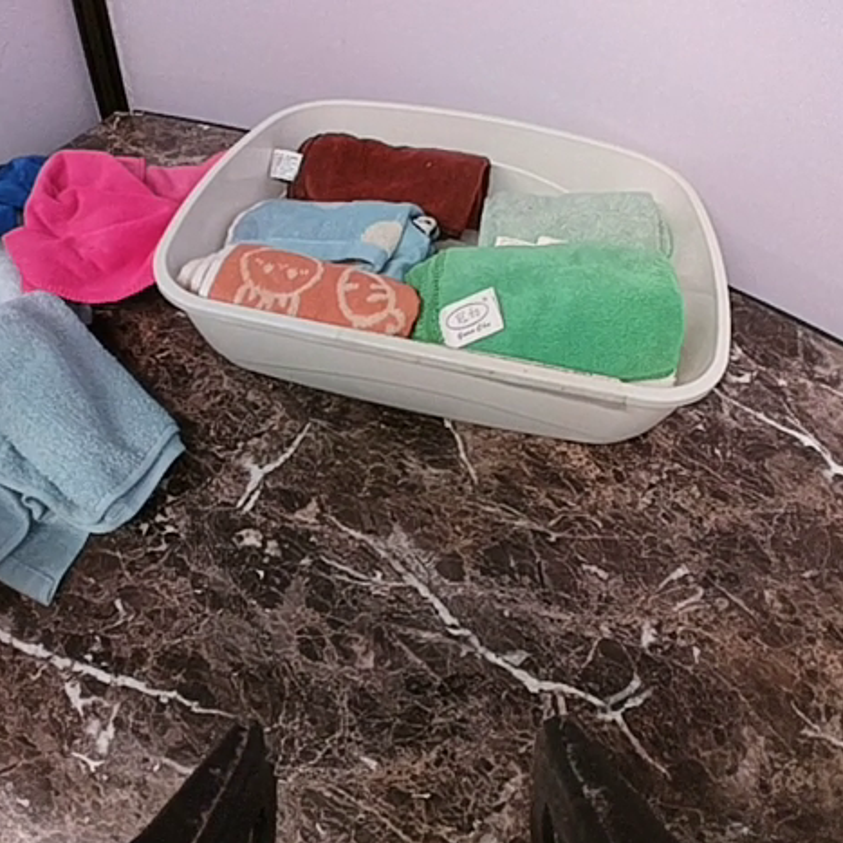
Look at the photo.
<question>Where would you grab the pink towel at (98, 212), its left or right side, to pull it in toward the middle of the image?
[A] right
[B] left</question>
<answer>A</answer>
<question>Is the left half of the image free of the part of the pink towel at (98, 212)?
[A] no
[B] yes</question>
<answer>A</answer>
